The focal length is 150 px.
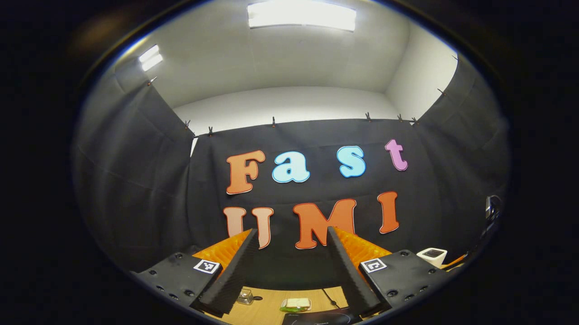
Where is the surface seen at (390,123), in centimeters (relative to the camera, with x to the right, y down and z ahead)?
(93.1, -42.3, 102.8)

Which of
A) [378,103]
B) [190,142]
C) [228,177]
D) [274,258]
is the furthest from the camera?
[378,103]

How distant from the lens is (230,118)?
2.095 m

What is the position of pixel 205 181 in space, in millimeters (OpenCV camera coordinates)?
(-590, 142, 873)

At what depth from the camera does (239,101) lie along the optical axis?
2.237 metres

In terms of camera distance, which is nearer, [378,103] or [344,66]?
[344,66]

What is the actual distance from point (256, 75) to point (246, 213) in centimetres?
243.1

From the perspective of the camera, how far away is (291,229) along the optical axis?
0.693 metres

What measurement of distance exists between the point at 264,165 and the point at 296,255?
2.159ft

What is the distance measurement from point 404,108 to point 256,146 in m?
2.466

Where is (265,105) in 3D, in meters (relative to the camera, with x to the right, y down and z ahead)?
(-0.400, -1.086, 2.179)

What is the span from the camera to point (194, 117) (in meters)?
2.140

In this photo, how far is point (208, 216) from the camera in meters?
0.748

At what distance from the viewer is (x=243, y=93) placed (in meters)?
2.307

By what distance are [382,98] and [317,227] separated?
113.76 inches

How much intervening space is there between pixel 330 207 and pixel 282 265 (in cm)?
47.2

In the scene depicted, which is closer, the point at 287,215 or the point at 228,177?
the point at 287,215

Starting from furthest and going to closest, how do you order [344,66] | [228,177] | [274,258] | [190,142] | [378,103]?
[378,103] → [344,66] → [190,142] → [228,177] → [274,258]

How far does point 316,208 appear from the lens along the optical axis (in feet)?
2.428

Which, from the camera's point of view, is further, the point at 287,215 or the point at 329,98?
the point at 329,98

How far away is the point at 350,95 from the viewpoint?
7.125 ft

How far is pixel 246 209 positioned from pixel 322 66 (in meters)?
2.456

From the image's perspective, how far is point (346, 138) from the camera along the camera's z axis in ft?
3.210
